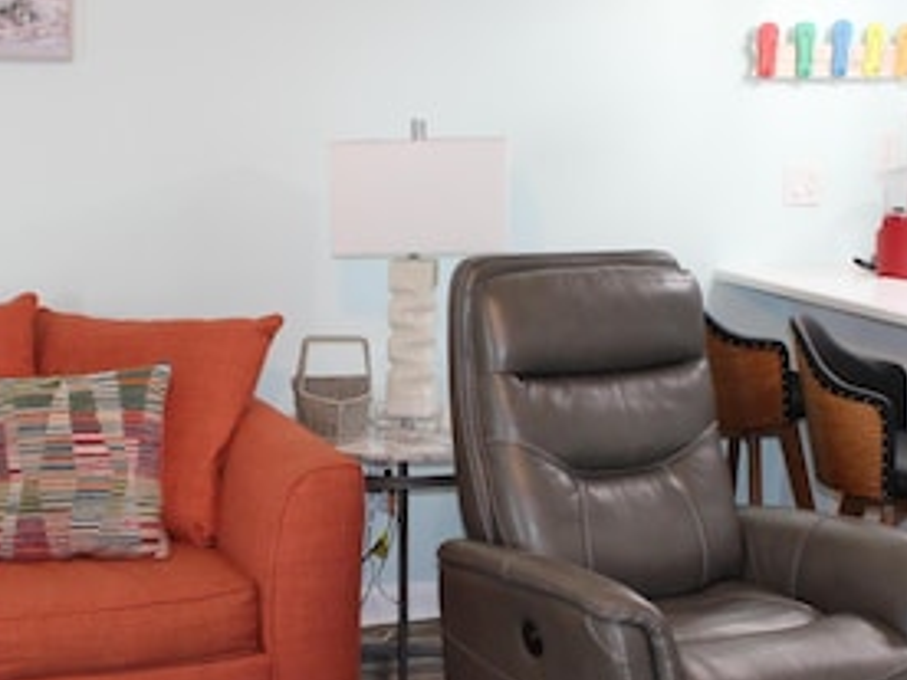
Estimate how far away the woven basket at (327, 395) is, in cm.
415.2
